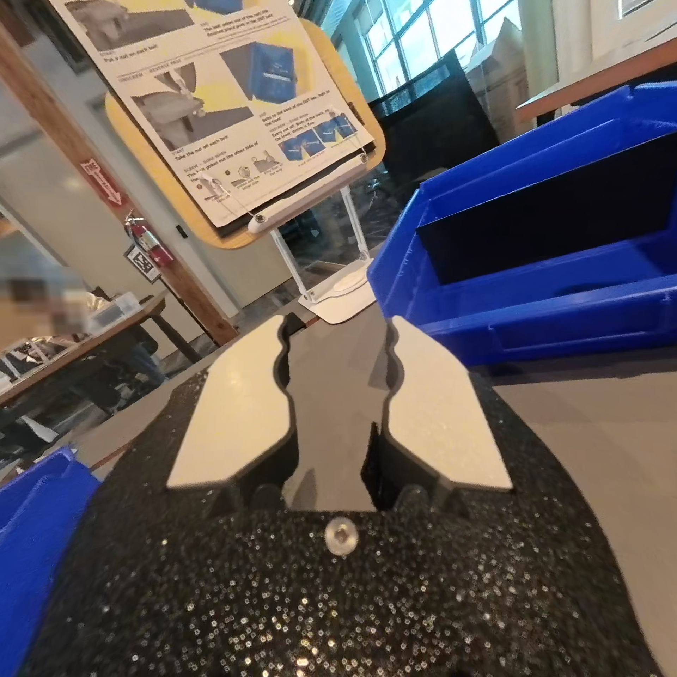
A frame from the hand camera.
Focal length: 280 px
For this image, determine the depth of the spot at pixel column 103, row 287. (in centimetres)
318.0 cm.
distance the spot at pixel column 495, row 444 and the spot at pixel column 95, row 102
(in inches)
163.9 in.
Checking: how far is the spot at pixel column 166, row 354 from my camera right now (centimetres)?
365.0 cm.
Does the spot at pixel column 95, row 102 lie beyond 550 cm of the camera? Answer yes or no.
No.
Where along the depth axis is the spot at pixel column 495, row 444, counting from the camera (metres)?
0.070 m.
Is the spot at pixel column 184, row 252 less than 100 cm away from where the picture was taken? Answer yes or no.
No.
